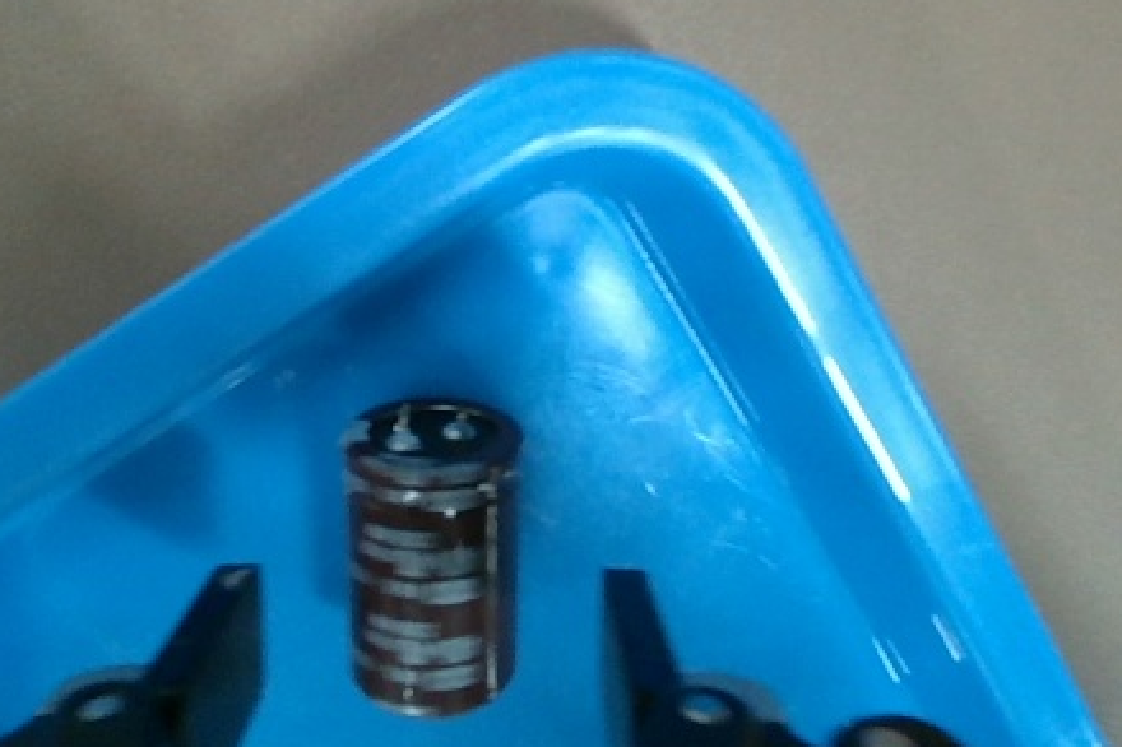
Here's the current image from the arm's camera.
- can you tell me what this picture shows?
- a brown cylindrical capacitor with two metal terminals stands in the corner of a shiny blue plastic tray, with dark gripper fingers on either side of it.
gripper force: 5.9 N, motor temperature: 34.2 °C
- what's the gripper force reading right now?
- the gripper force is reading 5.9 N.
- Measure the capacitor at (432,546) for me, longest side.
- 0.050 m
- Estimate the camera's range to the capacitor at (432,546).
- 0.147 m
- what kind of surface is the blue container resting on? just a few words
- a plain grayish-brown surface
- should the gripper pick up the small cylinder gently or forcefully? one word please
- gently
